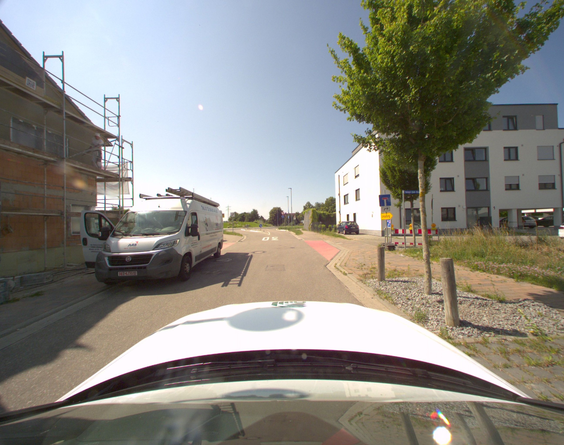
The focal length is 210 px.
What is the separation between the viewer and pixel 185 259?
5.72 meters

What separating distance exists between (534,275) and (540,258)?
1150mm

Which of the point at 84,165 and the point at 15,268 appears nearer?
the point at 15,268

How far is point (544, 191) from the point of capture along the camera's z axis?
20355 millimetres

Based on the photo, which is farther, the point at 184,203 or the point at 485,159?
the point at 485,159

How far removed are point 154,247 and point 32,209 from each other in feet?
18.6

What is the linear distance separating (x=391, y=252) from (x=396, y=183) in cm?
374

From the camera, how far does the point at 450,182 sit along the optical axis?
2039 cm

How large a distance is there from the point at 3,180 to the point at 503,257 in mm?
14397

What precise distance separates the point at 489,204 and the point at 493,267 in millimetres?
20578

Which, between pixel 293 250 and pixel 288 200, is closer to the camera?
pixel 293 250

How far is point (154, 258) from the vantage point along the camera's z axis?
4.95m

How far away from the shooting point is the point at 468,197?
796 inches

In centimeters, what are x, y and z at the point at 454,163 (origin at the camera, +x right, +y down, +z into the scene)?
(1614, -545, 2021)

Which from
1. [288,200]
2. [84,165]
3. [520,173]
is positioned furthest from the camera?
[288,200]

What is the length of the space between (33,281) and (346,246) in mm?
12910

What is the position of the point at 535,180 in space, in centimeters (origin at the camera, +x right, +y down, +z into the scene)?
(2405, -389, 2035)

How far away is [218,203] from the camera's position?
1070 centimetres

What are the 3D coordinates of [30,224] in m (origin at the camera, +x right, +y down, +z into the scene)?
(-9.44, 0.14, 7.81)

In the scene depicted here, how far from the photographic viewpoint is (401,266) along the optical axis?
22.0 feet

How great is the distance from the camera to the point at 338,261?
8290 mm

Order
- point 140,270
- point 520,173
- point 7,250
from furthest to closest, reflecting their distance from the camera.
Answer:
1. point 520,173
2. point 7,250
3. point 140,270

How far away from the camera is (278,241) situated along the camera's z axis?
1679cm
